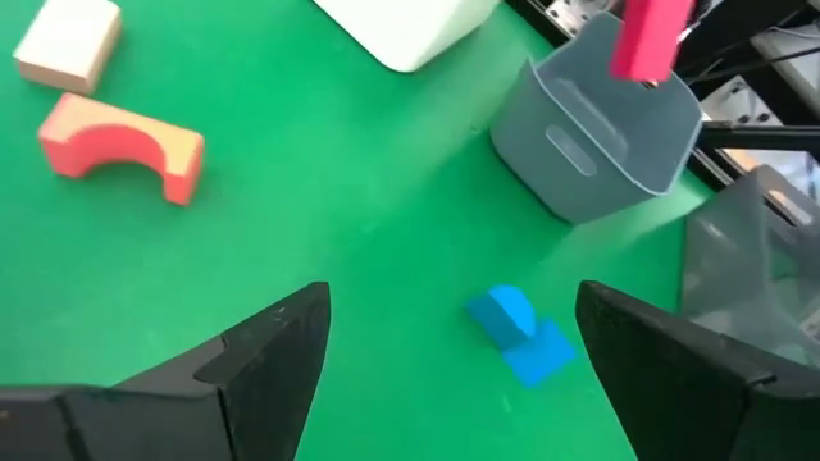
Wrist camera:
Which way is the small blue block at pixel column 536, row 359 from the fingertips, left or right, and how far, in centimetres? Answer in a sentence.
Laterally, the small blue block at pixel column 536, row 359 lies away from the gripper tips by 7.0 cm right.
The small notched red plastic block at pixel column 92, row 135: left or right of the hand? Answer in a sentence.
In this image, the small notched red plastic block at pixel column 92, row 135 sits on the gripper's left.
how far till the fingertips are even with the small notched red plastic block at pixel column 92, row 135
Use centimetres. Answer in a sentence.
The axial distance from the jaws to the small notched red plastic block at pixel column 92, row 135 is 10.5 cm.
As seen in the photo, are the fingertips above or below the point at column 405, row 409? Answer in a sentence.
The fingertips appear above the point at column 405, row 409 in the photo.
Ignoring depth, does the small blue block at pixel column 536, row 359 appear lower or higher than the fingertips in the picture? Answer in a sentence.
The small blue block at pixel column 536, row 359 is lower in the picture.
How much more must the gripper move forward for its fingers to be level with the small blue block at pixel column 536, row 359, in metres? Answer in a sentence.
The forward distance from the fingertips along the gripper's pointing direction to the small blue block at pixel column 536, row 359 is 0.130 m.
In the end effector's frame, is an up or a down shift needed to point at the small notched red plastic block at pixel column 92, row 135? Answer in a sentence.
For pointing at the small notched red plastic block at pixel column 92, row 135, the required vertical shift in gripper coordinates is up.
